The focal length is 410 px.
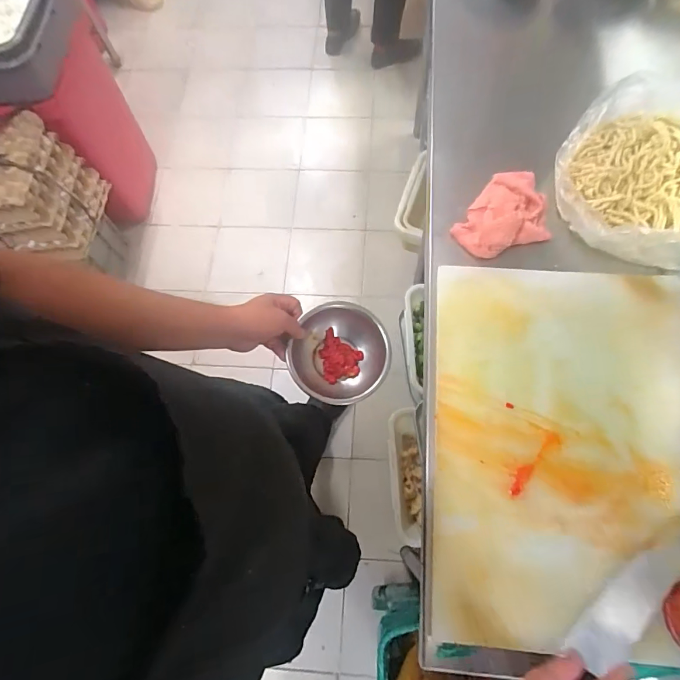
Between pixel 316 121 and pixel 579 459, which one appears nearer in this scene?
pixel 579 459

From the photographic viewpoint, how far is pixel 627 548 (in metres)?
0.46

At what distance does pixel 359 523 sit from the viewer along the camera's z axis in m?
1.31

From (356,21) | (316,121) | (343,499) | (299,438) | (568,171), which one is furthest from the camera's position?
(356,21)

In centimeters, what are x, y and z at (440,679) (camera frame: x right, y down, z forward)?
(22.0, 74.0, 84.6)

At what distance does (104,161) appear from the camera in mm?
1757

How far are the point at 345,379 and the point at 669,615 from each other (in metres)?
0.48

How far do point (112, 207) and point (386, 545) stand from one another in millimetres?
1724

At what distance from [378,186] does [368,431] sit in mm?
1095

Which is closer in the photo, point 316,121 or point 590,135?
point 590,135

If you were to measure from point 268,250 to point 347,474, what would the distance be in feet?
3.28

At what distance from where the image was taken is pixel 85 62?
160.5 cm

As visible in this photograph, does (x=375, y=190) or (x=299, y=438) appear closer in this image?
(x=299, y=438)

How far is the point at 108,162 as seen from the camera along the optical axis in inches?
69.39

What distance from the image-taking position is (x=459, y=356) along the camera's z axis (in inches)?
22.55

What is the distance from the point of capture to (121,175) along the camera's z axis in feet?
5.89

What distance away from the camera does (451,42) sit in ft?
4.36

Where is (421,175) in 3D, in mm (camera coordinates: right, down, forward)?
(264, -526, 1347)

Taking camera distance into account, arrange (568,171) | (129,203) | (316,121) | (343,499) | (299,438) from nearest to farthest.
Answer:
(568,171)
(299,438)
(343,499)
(129,203)
(316,121)

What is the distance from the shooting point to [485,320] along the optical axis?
0.59 metres

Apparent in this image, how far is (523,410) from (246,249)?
59.57 inches

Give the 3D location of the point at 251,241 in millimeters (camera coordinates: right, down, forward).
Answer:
(-377, -419, 1809)

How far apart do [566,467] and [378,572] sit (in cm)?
92.6
